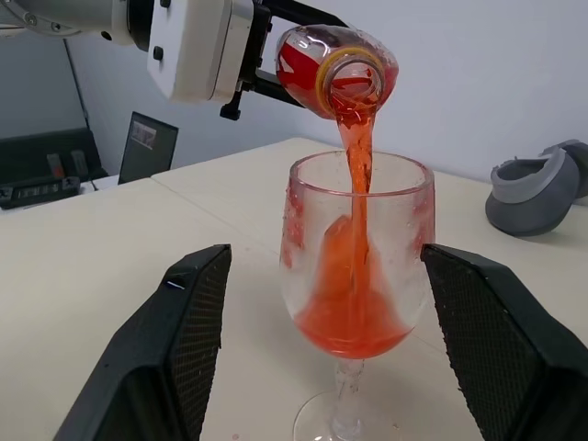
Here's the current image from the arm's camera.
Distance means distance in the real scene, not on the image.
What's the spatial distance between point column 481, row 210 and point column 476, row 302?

50.2 centimetres

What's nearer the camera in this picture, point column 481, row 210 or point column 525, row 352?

Point column 525, row 352

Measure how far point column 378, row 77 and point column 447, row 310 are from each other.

10.3 centimetres

